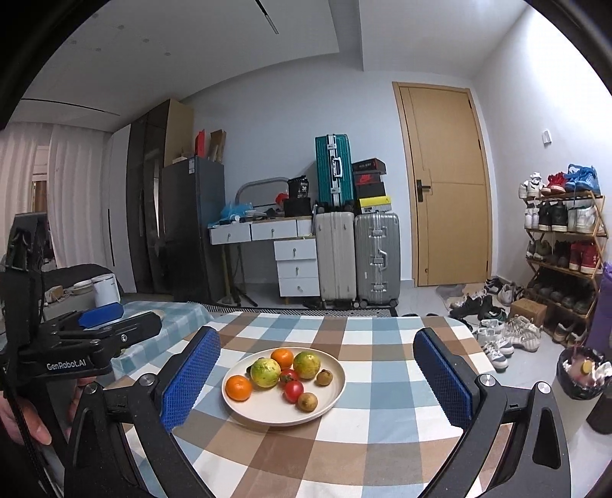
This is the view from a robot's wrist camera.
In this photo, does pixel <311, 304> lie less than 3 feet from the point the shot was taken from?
No

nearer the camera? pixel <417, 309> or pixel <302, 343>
Pixel <302, 343>

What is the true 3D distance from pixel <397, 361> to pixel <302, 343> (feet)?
0.7 feet

